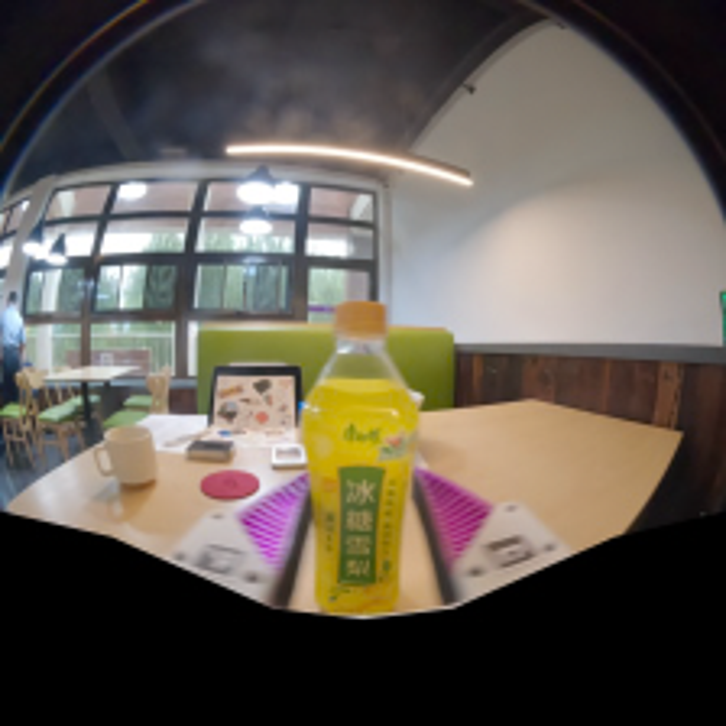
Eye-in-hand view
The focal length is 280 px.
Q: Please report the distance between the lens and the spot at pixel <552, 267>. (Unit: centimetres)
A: about 110.0 centimetres
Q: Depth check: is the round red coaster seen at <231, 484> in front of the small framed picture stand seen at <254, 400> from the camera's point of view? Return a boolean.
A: true
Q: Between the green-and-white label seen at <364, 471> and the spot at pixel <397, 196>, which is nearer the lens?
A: the green-and-white label seen at <364, 471>
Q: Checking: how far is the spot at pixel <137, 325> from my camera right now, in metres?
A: about 2.395 metres
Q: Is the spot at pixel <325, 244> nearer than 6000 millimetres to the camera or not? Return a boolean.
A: true
